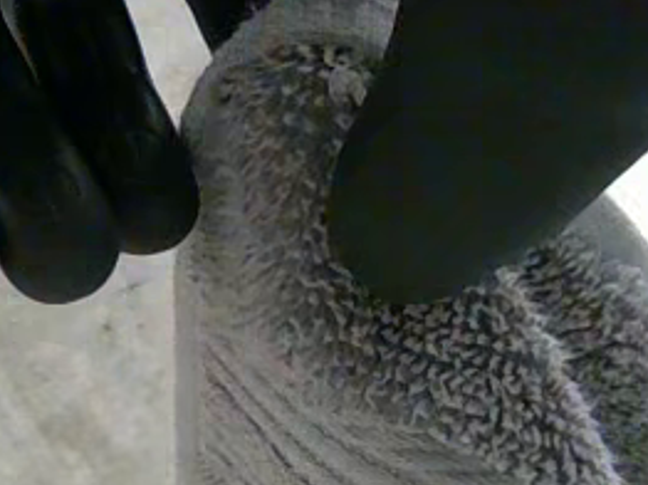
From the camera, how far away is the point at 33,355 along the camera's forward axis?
695 mm

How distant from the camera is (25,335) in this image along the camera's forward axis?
0.69m

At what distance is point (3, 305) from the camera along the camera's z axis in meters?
0.69

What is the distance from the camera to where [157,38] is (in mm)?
788

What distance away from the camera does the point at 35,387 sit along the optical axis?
69.4cm

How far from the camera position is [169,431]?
755 mm

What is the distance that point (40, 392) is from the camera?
69.6 centimetres

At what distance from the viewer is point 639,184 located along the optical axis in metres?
0.95
